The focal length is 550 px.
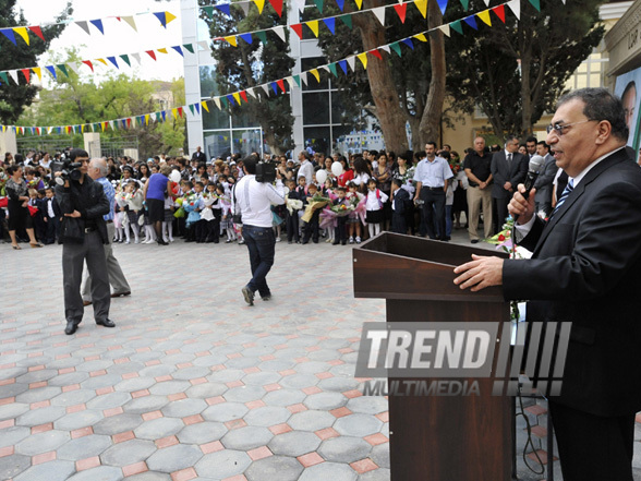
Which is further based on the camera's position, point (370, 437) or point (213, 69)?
point (213, 69)

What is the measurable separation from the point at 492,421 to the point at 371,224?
32.3 feet

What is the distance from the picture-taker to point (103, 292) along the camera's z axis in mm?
6585

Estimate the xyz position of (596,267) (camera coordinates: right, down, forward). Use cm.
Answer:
(94, 9, 190)

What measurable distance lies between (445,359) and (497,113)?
19411mm

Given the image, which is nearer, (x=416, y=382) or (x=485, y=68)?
(x=416, y=382)

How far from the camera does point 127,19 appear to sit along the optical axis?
927 cm

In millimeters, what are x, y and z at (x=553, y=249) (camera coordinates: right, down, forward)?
(903, 34, 2162)

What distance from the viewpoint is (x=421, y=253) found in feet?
8.97

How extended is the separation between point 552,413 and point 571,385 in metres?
0.23

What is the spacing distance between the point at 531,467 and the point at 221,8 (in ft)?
27.9

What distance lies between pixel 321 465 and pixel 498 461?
1.38m

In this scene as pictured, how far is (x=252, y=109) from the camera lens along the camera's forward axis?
24.7m

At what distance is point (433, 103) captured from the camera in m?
14.3

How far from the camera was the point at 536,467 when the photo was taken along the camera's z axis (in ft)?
10.8

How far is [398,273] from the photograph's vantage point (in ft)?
7.26

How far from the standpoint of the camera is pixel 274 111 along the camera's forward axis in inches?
976

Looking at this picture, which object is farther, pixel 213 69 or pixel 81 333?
pixel 213 69

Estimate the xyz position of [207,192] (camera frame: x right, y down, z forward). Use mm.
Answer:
(-2721, -1157, 13362)

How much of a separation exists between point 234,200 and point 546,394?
233 inches

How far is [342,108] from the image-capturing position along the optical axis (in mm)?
27025

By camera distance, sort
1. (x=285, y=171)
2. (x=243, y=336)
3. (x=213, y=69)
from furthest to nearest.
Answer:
(x=213, y=69)
(x=285, y=171)
(x=243, y=336)

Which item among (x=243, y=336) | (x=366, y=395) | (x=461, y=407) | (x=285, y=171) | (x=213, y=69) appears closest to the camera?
(x=461, y=407)
